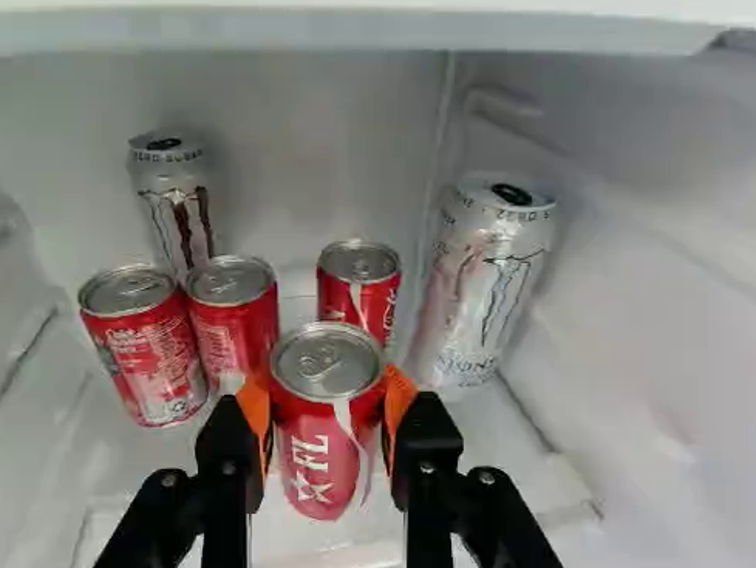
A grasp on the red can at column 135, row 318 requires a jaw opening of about 5.2 centimeters.
